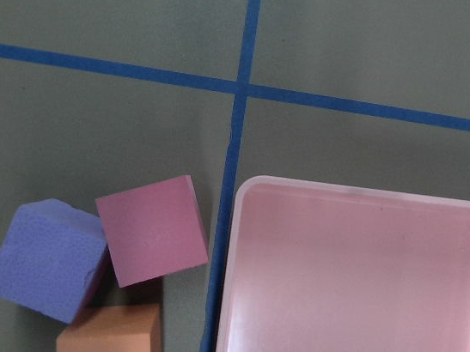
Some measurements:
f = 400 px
What width must the gripper clear to close on the magenta cube @ (152, 225), in inches? Number only.
2.4
Which one is more distant from the lens: the pink tray or the magenta cube @ (152, 225)?
pink tray
